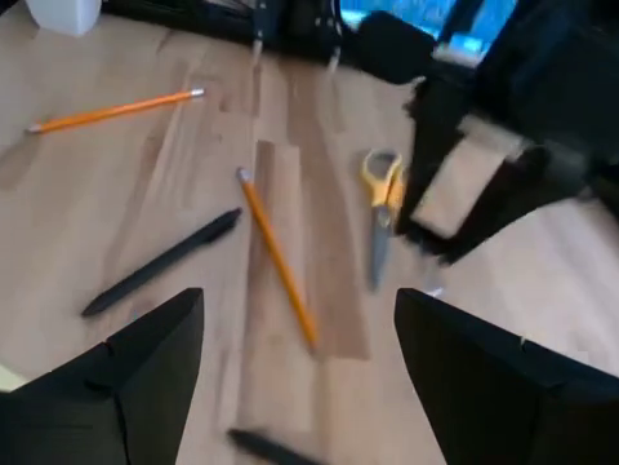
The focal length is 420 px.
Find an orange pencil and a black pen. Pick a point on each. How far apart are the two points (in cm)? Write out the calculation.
Orange pencil: at (90, 116), depth: about 38.9 cm
Black pen: at (213, 231), depth: about 32.2 cm
Gap in the image plane: about 16.3 cm
Depth gap = 38.9 - 32.2 = 6.7 cm
Total distance = sqrt(gap in the image plane^2 + depth gap^2) = sqrt(16.3^2 + 6.7^2) = 17.6 cm
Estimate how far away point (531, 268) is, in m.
0.383
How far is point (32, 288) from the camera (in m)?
0.262
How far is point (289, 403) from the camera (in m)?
0.250
